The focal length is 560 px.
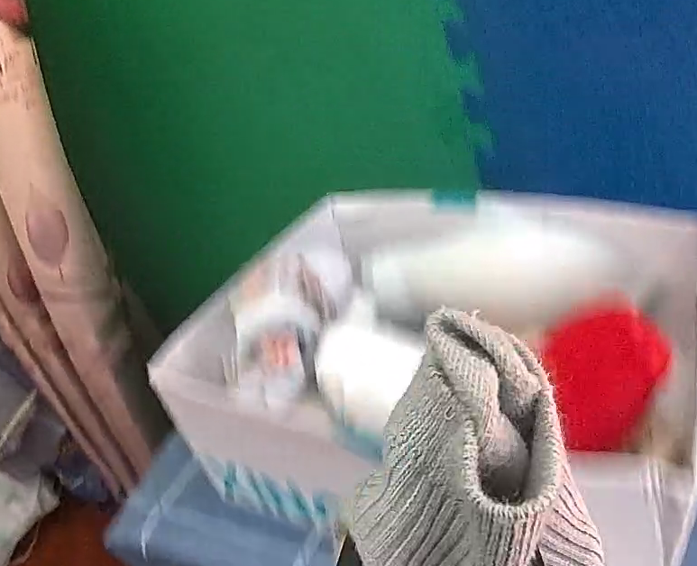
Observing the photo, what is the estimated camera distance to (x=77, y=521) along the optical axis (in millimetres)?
997

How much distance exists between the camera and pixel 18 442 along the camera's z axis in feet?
2.654

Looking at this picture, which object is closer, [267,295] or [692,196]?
[267,295]

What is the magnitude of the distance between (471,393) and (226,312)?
278mm

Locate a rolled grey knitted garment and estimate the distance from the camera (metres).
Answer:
[472, 476], 0.086 metres

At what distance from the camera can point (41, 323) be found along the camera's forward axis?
754mm

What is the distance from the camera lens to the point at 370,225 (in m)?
0.427

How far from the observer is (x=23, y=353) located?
801 mm

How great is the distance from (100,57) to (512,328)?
2.126 feet

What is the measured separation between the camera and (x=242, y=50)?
569 millimetres

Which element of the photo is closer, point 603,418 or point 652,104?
point 603,418

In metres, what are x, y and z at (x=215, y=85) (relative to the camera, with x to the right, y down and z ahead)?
(-0.159, -0.236, 0.613)

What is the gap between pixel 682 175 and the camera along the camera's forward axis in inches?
16.71

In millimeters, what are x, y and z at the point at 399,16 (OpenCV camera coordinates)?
(37, -247, 469)

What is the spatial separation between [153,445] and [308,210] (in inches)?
14.25

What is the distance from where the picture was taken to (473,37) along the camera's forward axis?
44.9 centimetres

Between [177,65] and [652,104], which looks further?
[177,65]

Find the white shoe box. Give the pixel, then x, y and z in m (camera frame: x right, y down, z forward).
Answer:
(260,413), at (-0.041, 0.058, 0.246)

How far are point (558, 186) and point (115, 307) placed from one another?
50.8cm
